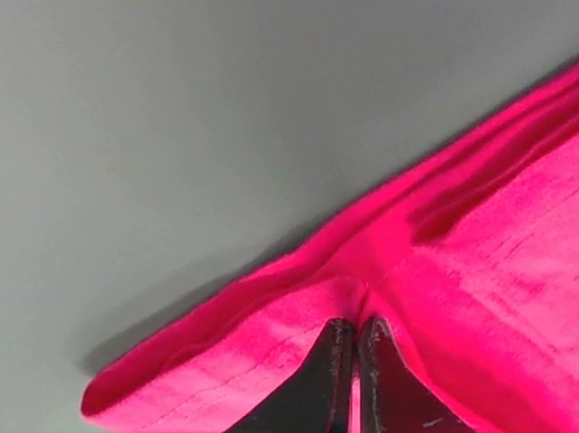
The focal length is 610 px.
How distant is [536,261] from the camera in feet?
0.49

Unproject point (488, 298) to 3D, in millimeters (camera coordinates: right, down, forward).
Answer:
(53, 22, 155)

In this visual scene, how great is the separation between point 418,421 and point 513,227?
7.3cm

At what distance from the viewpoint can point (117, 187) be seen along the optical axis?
0.14 metres

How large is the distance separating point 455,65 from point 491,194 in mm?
30

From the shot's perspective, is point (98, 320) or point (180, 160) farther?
point (98, 320)

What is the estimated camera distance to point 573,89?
0.12 m

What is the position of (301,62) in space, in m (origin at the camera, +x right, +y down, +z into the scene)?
(0.003, -0.030, 0.122)

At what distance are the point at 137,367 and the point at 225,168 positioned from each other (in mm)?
70

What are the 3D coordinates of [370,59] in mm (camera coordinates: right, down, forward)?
(16, -31, 122)

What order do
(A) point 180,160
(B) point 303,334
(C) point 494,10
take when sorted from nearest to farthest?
(C) point 494,10 < (A) point 180,160 < (B) point 303,334

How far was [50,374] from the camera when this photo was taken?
18.5 cm

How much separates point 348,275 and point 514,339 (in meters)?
0.06

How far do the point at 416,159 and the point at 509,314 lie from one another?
5.6cm

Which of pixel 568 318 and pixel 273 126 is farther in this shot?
pixel 568 318

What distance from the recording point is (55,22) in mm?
118

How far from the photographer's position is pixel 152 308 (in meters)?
0.17

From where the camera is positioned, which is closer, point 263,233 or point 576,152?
point 576,152

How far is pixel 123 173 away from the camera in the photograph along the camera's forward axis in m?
0.14

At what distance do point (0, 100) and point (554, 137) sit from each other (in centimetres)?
11.4

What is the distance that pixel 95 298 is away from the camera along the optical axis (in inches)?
6.46

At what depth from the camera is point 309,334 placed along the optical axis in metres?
0.16

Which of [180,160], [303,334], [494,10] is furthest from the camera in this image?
[303,334]
